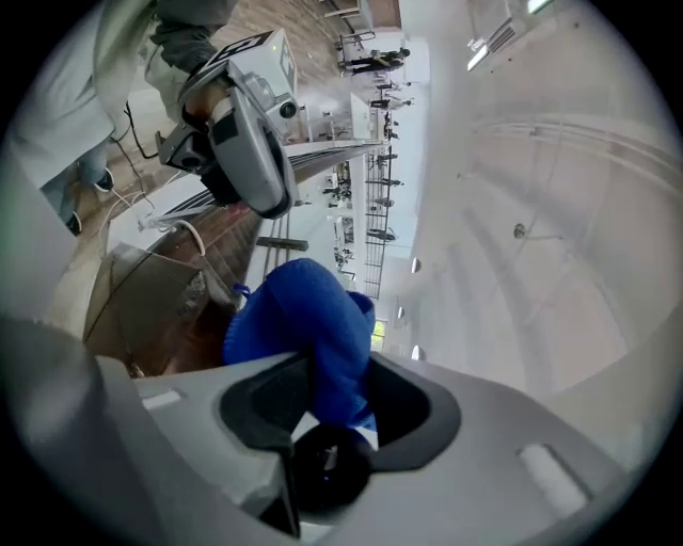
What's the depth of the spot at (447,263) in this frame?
approx. 413.0 cm
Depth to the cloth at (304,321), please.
approx. 8.6 cm
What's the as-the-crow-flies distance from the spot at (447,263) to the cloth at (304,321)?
approx. 504.7 cm
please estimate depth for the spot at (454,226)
approx. 395.5 cm
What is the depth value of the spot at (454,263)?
approx. 384.0 cm
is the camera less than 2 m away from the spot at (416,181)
no
